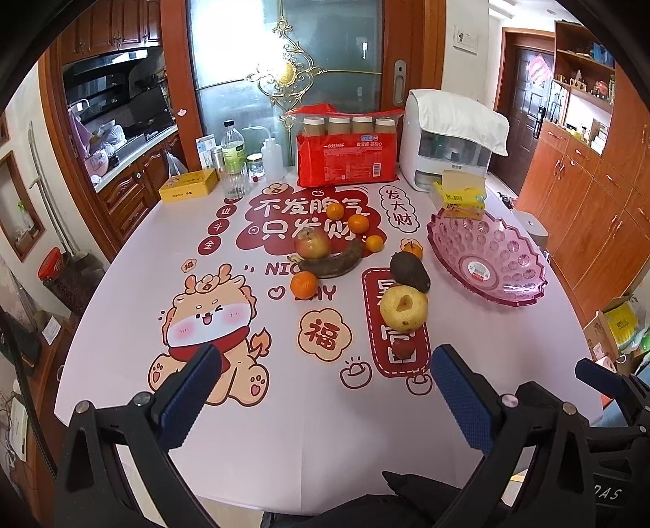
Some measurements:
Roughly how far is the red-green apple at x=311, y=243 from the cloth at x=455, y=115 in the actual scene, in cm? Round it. 50 cm
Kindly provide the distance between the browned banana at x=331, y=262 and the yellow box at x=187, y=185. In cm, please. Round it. 55 cm
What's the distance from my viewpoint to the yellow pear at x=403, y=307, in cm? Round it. 35 cm
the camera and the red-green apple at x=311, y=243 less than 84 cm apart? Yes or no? Yes
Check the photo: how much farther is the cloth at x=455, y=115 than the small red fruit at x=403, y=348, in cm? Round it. 14 cm
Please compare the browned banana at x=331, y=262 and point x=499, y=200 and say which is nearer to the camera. The browned banana at x=331, y=262
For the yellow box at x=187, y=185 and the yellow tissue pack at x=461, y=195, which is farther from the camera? The yellow box
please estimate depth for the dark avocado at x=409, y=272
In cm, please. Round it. 40 cm
